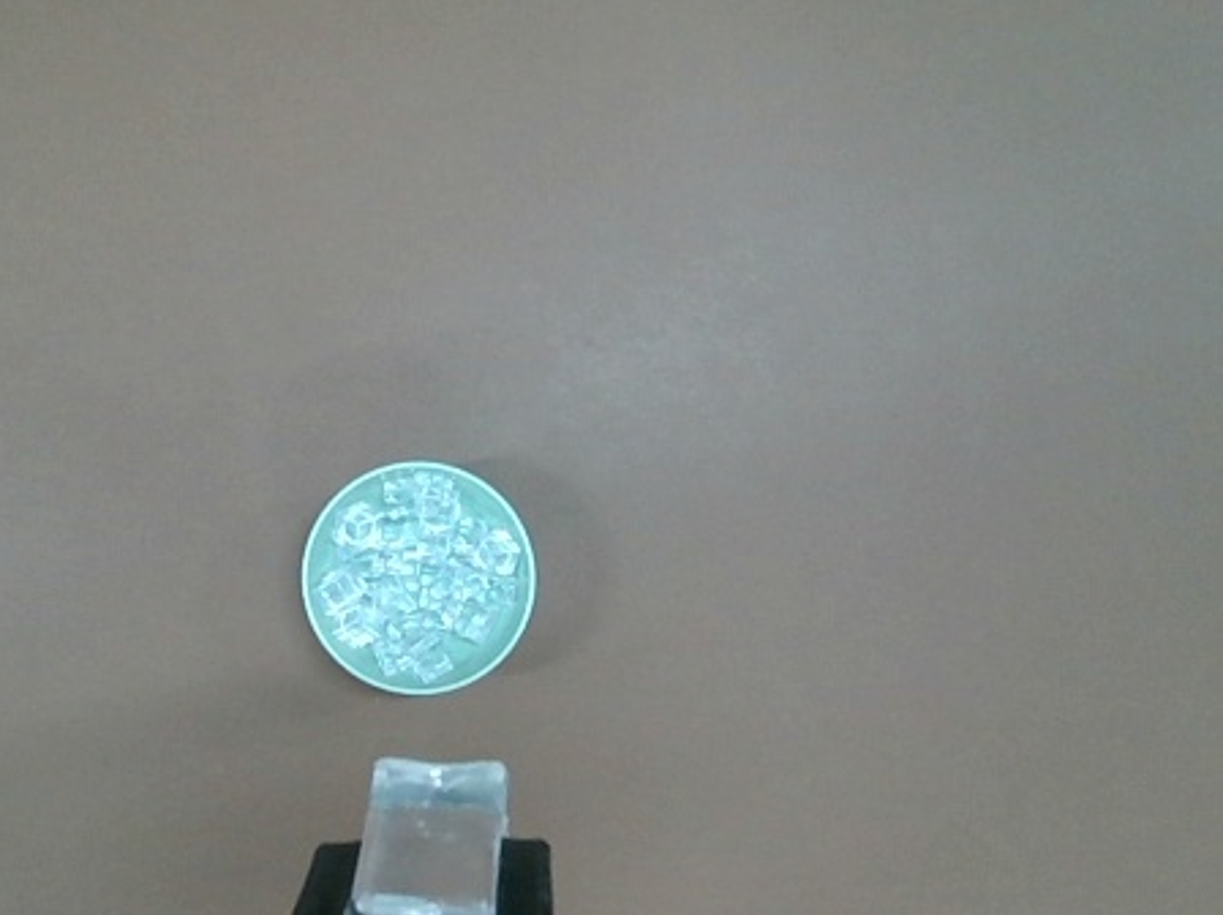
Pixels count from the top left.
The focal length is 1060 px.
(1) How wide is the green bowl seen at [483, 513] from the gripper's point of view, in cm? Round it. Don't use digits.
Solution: Thirteen centimetres.
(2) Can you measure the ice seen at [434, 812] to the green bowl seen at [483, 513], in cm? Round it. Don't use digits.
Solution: Forty-seven centimetres.
